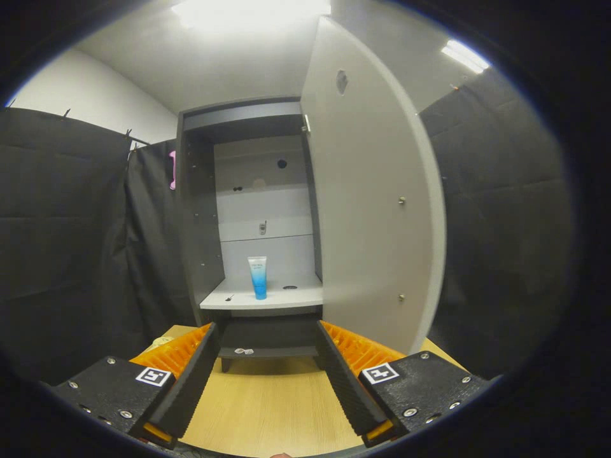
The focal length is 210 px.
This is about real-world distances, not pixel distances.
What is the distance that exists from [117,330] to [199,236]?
86.3 centimetres

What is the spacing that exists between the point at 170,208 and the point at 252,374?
1.032m

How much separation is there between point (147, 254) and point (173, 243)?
0.566ft

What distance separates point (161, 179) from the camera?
102.1 cm

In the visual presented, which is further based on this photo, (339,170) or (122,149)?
(122,149)

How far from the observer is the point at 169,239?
940 millimetres

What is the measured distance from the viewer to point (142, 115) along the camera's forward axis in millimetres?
1320

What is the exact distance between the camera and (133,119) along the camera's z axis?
1194 millimetres

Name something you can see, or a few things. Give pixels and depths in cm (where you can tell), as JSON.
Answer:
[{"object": "ceiling light", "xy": [252, 13]}, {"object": "grey cabinet", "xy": [198, 242], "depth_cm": 51.6}, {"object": "pale wooden desk", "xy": [265, 407]}, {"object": "small blue-and-white tube", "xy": [258, 277], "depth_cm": 51.0}]

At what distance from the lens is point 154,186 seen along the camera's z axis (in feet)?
3.261

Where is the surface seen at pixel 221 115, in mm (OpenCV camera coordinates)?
(-217, -374, 471)

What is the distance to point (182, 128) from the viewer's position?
442mm

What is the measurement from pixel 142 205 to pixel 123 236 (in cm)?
24.1

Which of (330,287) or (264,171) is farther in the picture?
(264,171)

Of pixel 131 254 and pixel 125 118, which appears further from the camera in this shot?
pixel 125 118

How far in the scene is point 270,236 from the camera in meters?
0.738

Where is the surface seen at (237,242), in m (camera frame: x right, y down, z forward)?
(-0.244, 0.054, 0.725)

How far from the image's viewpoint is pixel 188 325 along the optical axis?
86.6 centimetres
